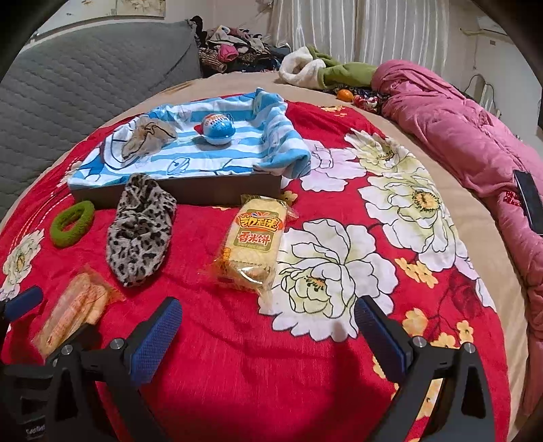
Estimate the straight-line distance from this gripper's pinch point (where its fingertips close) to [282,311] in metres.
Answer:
0.01

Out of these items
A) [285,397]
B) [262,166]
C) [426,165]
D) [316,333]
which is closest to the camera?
[285,397]

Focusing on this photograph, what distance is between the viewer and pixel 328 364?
0.11 metres

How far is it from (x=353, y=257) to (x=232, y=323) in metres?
0.10

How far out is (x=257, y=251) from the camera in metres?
0.14

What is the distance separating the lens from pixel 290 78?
77.2 centimetres

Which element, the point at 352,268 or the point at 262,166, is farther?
the point at 262,166

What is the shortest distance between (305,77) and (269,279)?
959 mm

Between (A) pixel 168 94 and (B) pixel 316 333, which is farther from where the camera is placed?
(A) pixel 168 94

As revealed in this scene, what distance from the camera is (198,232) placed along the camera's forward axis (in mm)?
178

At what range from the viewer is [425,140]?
0.38 metres

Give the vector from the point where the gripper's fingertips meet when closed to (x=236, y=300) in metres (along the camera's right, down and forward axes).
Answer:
(-0.024, 0.007, 0.010)

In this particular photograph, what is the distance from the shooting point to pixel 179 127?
33.7 centimetres

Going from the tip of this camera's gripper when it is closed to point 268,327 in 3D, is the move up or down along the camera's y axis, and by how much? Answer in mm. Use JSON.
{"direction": "down", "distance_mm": 21}

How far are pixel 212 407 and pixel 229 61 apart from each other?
187.9 centimetres

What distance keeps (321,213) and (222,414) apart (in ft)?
0.59

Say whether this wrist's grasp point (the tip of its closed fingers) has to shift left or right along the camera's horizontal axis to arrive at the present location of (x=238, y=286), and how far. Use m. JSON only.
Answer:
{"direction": "left", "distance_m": 0.023}

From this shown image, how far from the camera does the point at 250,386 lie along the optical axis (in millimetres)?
102

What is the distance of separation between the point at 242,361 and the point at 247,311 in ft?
0.11

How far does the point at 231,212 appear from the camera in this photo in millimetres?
197

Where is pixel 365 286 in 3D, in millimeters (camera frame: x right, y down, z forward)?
(70, 36, 140)

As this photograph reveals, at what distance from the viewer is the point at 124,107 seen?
66.9 centimetres

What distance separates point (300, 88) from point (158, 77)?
84.5 centimetres

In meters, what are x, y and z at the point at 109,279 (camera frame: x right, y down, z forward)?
(-0.138, 0.036, 0.138)

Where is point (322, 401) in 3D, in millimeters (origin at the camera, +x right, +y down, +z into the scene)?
(30, 94, 91)

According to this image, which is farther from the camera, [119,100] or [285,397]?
[119,100]

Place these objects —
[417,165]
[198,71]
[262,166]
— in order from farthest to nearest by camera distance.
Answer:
[198,71], [417,165], [262,166]
